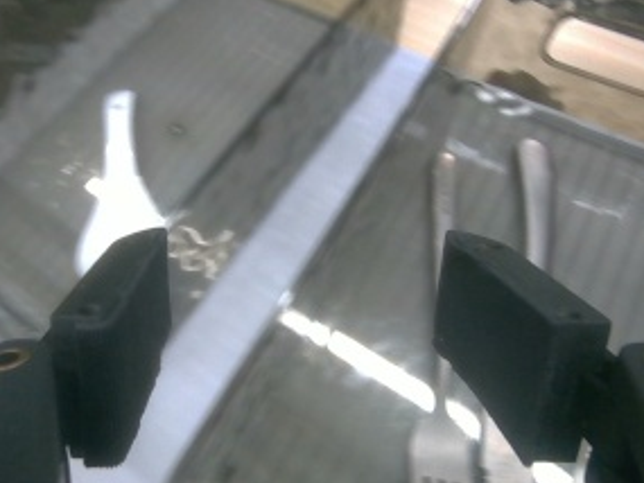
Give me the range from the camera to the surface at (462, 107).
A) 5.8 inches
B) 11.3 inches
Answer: B)
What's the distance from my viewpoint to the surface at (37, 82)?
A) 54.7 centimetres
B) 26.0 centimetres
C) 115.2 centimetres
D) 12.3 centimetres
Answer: B)
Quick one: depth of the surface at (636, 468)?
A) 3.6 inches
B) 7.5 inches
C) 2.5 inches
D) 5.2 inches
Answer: C)
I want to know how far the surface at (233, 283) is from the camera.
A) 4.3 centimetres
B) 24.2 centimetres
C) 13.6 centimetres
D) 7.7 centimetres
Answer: B)
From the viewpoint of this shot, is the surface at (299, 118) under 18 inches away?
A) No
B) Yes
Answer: B)
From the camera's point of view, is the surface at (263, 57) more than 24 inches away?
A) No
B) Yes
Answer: A)
